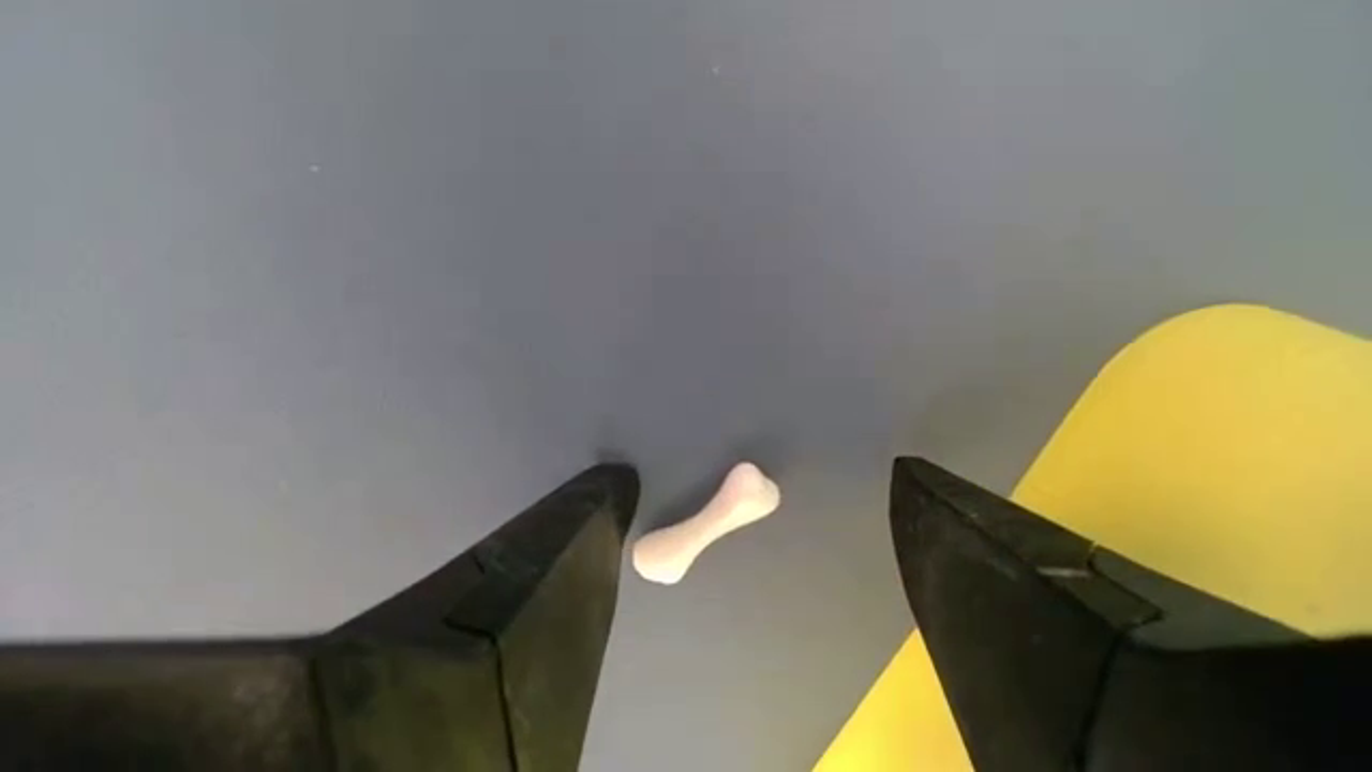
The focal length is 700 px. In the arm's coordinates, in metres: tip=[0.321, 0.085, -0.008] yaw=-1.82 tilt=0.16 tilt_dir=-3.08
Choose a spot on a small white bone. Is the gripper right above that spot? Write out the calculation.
Small white bone: pixel (744, 500)
Spot straight below the gripper: (752, 505)
Offset right in the image ≈ -0.002 m
Offset up in the image ≈ 0.006 m
Image right, in the arm's axes = (cos(yaw), sin(yaw)) = (cos(-1.82), sin(-1.82)) = (-0.247, -0.969)
Image up, in the arm's axes = (-sin(yaw), cos(yaw)) = (0.969, -0.247)
Move = offset right × image right + offset up × image up = -0.002 × (-0.247, -0.969) + 0.006 × (0.969, -0.247) = (0.006, 0.000) m
Goal = tip + move = (0.321, 0.085) + (0.006, 0.000) = (0.327, 0.085) m
Length of the move = √(0.006² + 0.000²) = 0.006 m
Lined up (within 0.02 m)? 0.006 < 0.02, so yes
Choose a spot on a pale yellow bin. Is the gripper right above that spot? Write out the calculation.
Pale yellow bin: pixel (1203, 468)
Spot straight below the gripper: (752, 505)
Offset right in the image ≈ 0.058 m
Offset up in the image ≈ 0.015 m
Image right, in the arm's axes = (cos(yaw), sin(yaw)) = (cos(-1.82), sin(-1.82)) = (-0.247, -0.969)
Image up, in the arm's axes = (-sin(yaw), cos(yaw)) = (0.969, -0.247)
Move = offset right × image right + offset up × image up = 0.058 × (-0.247, -0.969) + 0.015 × (0.969, -0.247) = (0.000, -0.060) m
Goal = tip + move = (0.321, 0.085) + (0.000, -0.060) = (0.321, 0.025) m
Length of the move = √(0.000² + (-0.060)²) = 0.060 m
Lined up (within 0.02 m)? 0.060 ≥ 0.02, so no
